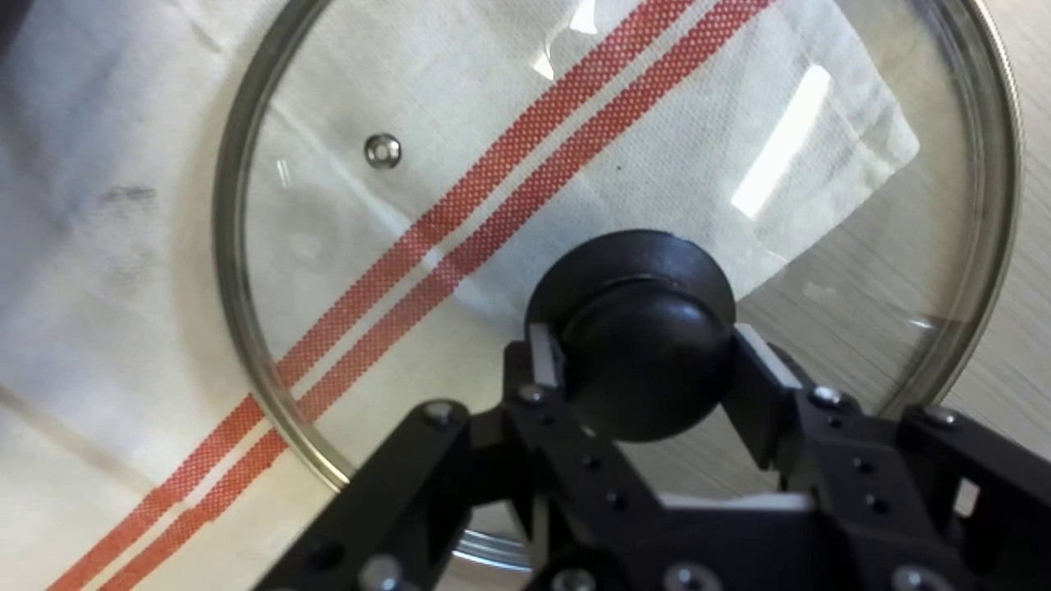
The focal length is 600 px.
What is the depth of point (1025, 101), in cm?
17.1
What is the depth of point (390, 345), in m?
0.202
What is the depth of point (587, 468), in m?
0.097
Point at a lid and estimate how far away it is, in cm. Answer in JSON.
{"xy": [461, 132], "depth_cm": 17.2}
